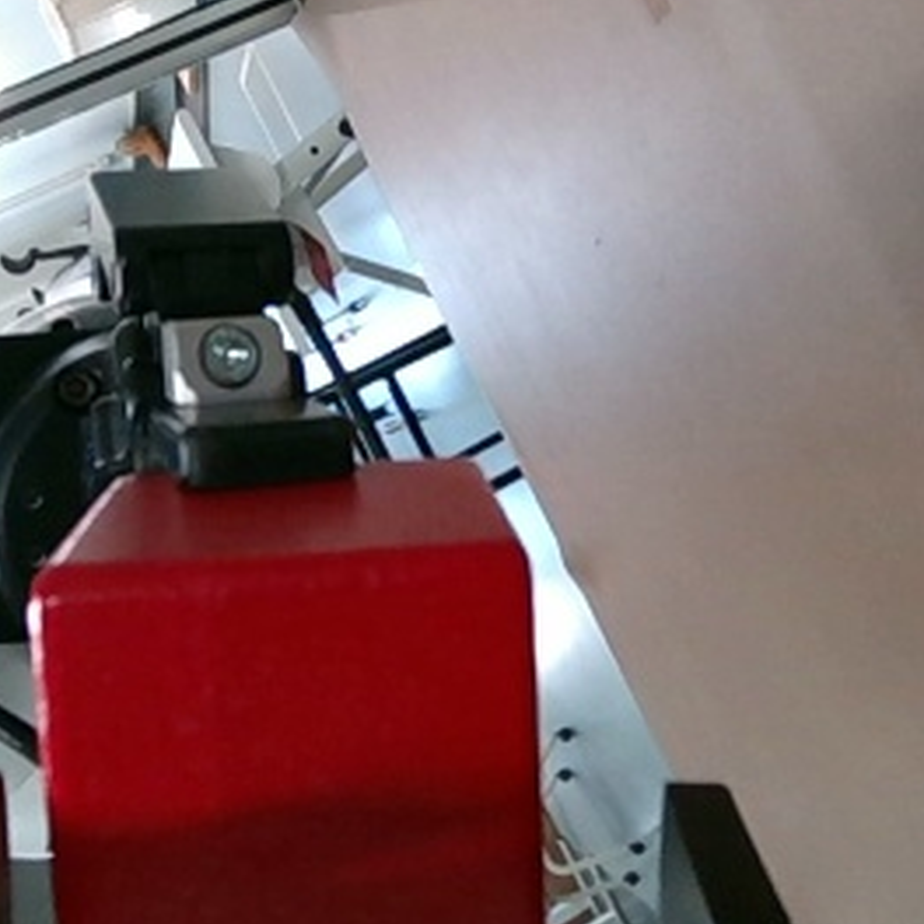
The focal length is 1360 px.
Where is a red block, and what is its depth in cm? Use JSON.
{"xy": [278, 670], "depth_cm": 14.9}
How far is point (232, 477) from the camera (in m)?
0.187
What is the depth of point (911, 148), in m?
0.589
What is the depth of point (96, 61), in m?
1.300
